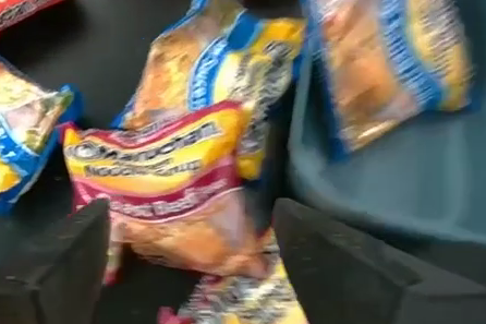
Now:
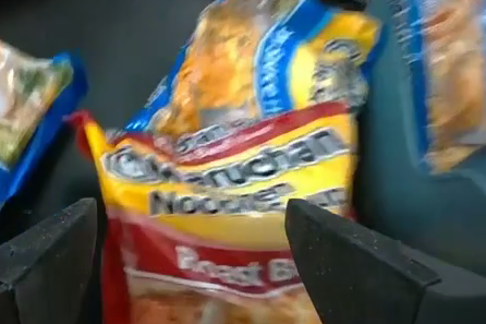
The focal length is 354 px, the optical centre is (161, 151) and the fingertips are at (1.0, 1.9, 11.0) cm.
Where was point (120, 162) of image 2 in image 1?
[77, 149]
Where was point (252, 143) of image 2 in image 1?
[169, 133]
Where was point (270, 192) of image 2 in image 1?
[162, 163]
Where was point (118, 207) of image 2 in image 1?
[72, 175]
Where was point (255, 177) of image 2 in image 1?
[161, 154]
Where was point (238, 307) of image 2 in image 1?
[134, 228]
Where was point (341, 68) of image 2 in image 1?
[261, 68]
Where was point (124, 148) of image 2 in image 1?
[84, 142]
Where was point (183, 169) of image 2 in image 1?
[124, 151]
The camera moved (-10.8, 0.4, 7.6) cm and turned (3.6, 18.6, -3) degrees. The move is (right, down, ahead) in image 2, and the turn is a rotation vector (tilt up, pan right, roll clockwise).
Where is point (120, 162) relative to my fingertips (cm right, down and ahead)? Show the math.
In image 1: (77, 149)
Lens distortion: small
Corrected for the turn = (77, 149) rotated by (-3.6, -18.6, 3) degrees = (-60, 164)
Disparity in x = -60 - 120 = -180 px
Pixels from centre = -60 - 161 = -221 px
Depth = (focal length * move right - pixels from centre * move ahead) / disparity = (354 * (-10.8) - (-221) * 7.6) / (-180) = (-3823.2 - (-1679.6)) / (-180) = -2143.6 / (-180) = 11.9 cm
Right of the camera = (x - centre x) * depth / focal length = (120 - 161) * 11.9 / 354 = -1.4 cm
Down from the camera = (y - centre y) * depth / focal length = (162 - 151) * 11.9 / 354 = 0.4 cm
From the fingertips = (right, down, depth) - fingertips = (-1.4, 0.4, 11.9) - (1.0, 1.9, 11.0) = (-2.4, -1.5, 0.9) cm
Between the fingers? maybe
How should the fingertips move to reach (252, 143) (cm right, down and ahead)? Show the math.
In image 1: (169, 133)
Lens distortion: small
Corrected for the turn = (169, 133) rotated by (-3.6, -18.6, 3) degrees = (51, 152)
Disparity in x = 51 - 252 = -201 px
Pixels from centre = 51 - 161 = -110 px
Depth = (focal length * move right - pixels from centre * move ahead) / disparity = (354 * (-10.8) - (-110) * 7.6) / (-201) = (-3823.2 - (-836)) / (-201) = -2987.2 / (-201) = 14.9 cm
Right of the camera = (x - centre x) * depth / focal length = (252 - 161) * 14.9 / 354 = 3.8 cm
Down from the camera = (y - centre y) * depth / focal length = (143 - 151) * 14.9 / 354 = -0.3 cm
From the fingertips = (right, down, depth) - fingertips = (3.8, -0.3, 14.9) - (1.0, 1.9, 11.0) = (2.8, -2.2, 3.9) cm
Between the fingers? no
